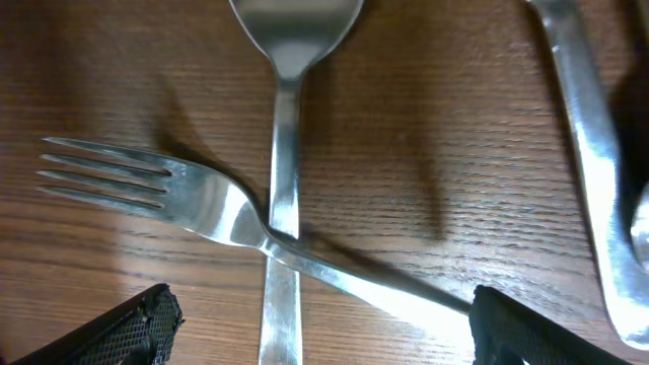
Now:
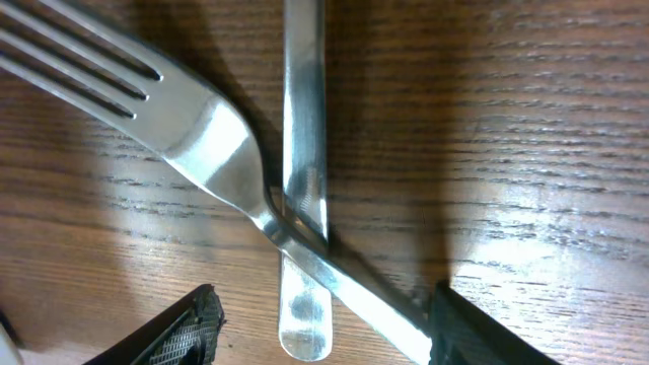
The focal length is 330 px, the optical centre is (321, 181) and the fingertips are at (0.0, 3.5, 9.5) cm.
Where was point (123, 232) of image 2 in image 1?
[134, 275]
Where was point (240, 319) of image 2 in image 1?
[227, 349]
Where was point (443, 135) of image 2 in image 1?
[376, 205]
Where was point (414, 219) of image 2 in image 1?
[360, 263]
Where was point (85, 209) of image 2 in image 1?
[105, 256]
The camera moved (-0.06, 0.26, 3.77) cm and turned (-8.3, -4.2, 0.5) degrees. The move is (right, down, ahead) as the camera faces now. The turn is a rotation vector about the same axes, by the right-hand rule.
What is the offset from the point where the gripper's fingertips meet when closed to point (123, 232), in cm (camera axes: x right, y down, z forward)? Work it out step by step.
Same point in image 1: (134, 275)
Lens distortion: small
Without the rotation = (134, 275) rotated by (8.3, 4.2, -0.5) degrees = (170, 224)
Parallax in x = 170 − 123 = 47 px
Pixels from centre = 170 − 321 = -151 px
Depth = (focal length × move right − pixels from centre × move ahead) / parallax = (330 × (-0.06) − (-151) × 3.77) / 47 = (-19.8 − (-569.27)) / 47 = 549.47 / 47 = 11.7 cm
Right of the camera = (x − centre x) × depth / focal length = (123 − 321) × 11.7 / 330 = -7.0 cm
Down from the camera = (y − centre y) × depth / focal length = (232 − 181) × 11.7 / 330 = 1.8 cm
Offset = (right, down, depth) − fingertips = (-7.0, 1.8, 11.7) − (0.0, 3.5, 9.5) = (-7.0, -1.7, 2.2) cm
Between the fingers? no
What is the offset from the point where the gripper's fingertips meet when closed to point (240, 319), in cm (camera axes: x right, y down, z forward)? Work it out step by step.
Same point in image 1: (227, 349)
Lens distortion: small
Without the rotation = (227, 349) rotated by (8.3, 4.2, -0.5) degrees = (259, 291)
Parallax in y = 291 − 319 = -28 px
Pixels from centre = 291 − 181 = 110 px
Depth = (focal length × move down − pixels from centre × move ahead) / parallax = (330 × 0.26 − 110 × 3.77) / (-28) = (85.8 − 414.7) / (-28) = -328.9 / (-28) = 11.7 cm
Right of the camera = (x − centre x) × depth / focal length = (240 − 321) × 11.7 / 330 = -2.9 cm
Down from the camera = (y − centre y) × depth / focal length = (319 − 181) × 11.7 / 330 = 4.9 cm
Offset = (right, down, depth) − fingertips = (-2.9, 4.9, 11.7) − (0.0, 3.5, 9.5) = (-2.9, 1.4, 2.2) cm
Between the fingers? no
